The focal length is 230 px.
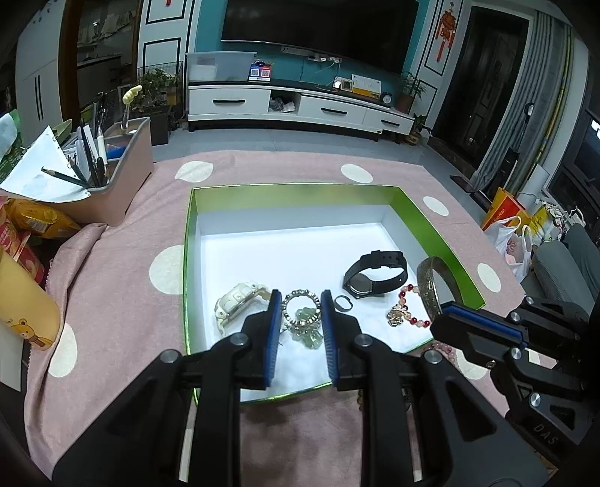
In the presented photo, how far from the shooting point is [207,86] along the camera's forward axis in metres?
1.247

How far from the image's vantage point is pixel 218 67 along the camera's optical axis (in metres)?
1.194

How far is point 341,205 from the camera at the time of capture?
300 millimetres

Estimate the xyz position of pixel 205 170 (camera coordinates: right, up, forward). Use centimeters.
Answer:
(-16.5, 11.7, 36.6)

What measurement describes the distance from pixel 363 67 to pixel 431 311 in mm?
2296

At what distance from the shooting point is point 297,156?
0.456 meters

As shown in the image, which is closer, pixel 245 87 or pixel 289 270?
pixel 289 270

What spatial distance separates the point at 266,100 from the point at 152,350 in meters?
1.715

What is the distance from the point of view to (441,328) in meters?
0.093

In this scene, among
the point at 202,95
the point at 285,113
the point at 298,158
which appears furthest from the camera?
the point at 285,113

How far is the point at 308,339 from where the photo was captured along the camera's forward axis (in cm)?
20.3

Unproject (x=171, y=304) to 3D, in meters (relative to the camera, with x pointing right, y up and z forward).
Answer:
(-0.130, -0.068, 0.201)

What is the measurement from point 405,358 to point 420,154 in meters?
2.545

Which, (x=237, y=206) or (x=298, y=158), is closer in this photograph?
(x=237, y=206)

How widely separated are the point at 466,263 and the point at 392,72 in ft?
7.221

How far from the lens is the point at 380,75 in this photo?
1.725 m

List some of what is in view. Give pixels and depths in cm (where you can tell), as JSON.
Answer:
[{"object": "pink pen caddy", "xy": [112, 180], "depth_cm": 21.8}, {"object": "red bead bracelet", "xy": [404, 312]}, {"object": "cream watch", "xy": [236, 301], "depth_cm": 17.9}, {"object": "green box", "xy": [431, 228], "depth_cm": 25.6}, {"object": "small dark ring", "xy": [342, 302]}, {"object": "black watch", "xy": [375, 275], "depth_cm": 27.8}]

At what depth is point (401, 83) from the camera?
181.6cm
